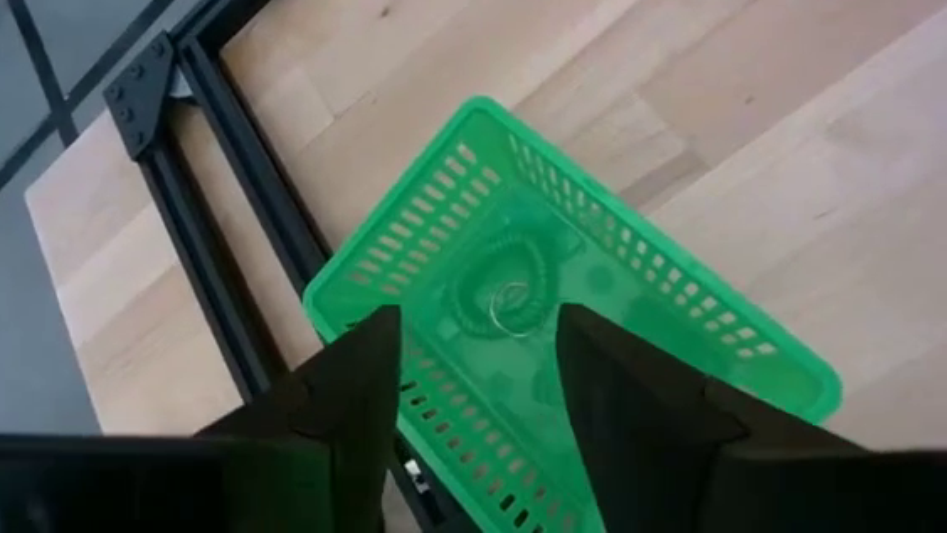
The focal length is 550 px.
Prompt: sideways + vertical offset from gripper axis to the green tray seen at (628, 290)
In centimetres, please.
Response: 8.0 centimetres to the right, then 4.4 centimetres down

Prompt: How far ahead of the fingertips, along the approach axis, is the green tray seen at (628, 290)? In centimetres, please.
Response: Approximately 11.1 centimetres

